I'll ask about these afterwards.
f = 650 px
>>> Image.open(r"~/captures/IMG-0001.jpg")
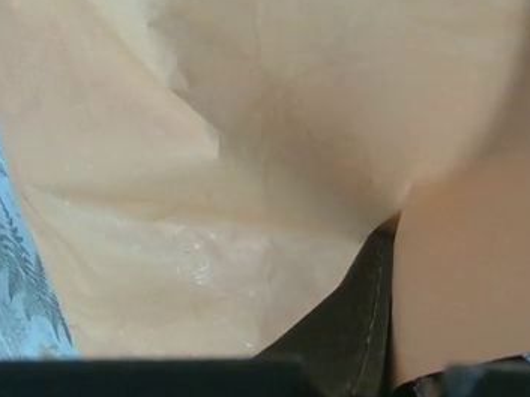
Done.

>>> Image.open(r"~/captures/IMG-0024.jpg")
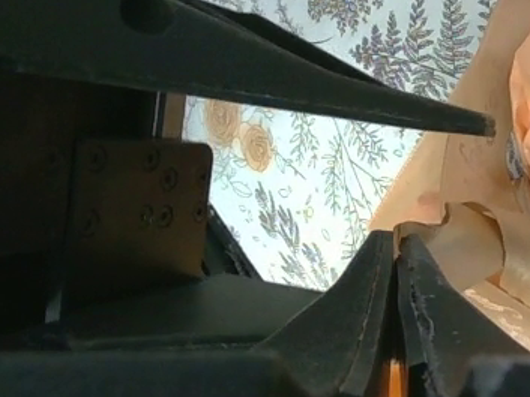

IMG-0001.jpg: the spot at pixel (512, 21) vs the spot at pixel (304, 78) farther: spot at pixel (304, 78)
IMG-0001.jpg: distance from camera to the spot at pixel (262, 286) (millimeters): 209
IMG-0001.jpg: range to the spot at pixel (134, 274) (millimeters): 270
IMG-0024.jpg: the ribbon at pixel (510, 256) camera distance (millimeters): 175
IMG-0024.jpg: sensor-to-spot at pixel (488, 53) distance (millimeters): 204
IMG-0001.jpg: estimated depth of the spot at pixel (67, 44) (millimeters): 252
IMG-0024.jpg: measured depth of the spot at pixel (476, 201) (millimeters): 193
